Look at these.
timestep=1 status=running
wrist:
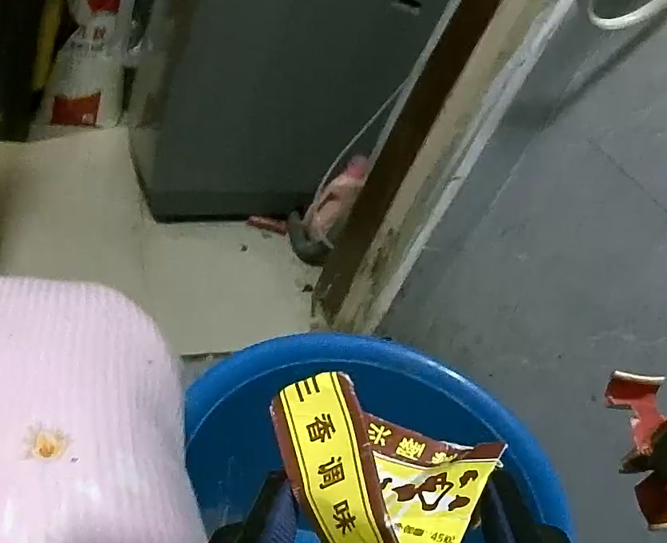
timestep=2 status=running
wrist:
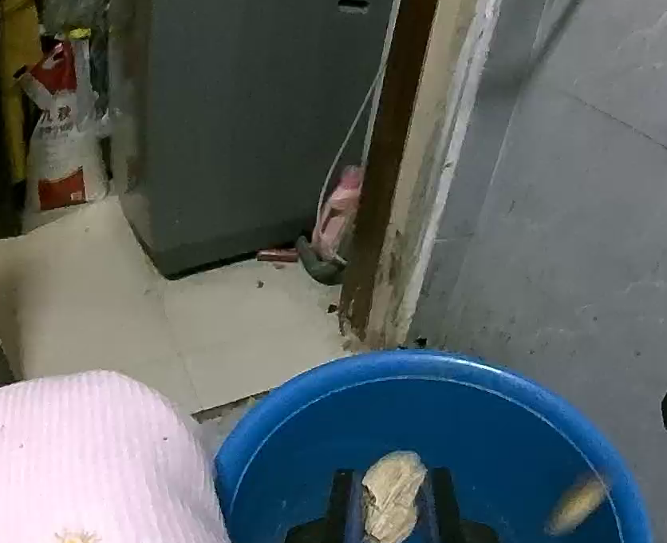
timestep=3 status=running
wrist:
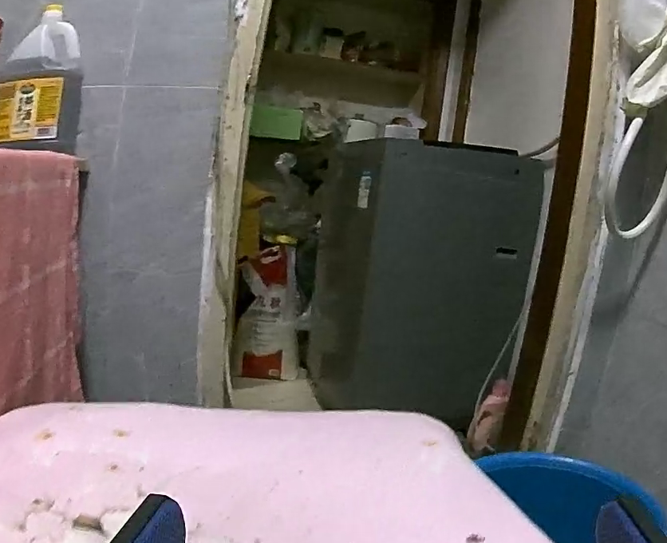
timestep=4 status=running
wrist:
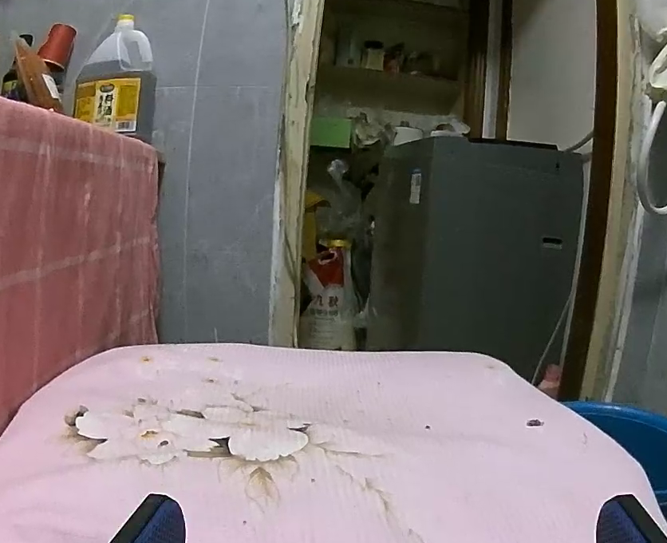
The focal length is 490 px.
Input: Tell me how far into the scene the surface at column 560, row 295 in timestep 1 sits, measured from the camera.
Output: Maybe 66.9 cm.
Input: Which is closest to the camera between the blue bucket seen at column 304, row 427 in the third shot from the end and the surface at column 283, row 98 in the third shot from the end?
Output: The blue bucket seen at column 304, row 427 in the third shot from the end.
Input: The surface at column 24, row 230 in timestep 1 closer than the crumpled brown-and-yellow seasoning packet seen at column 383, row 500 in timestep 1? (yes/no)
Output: No
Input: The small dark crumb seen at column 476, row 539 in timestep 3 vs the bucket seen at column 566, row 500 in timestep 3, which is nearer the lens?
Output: The small dark crumb is closer to the camera.
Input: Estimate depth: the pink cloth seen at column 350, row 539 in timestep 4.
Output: About 20.4 cm from the camera.
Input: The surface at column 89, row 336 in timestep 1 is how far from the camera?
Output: Estimated at 17.9 cm.
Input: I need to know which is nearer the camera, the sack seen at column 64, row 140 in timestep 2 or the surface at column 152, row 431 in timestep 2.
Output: The surface at column 152, row 431 in timestep 2.
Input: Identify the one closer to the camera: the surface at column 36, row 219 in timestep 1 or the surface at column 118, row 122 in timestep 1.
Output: It looks like the surface at column 36, row 219 in timestep 1 is nearer.
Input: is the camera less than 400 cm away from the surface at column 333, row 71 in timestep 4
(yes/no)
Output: Yes
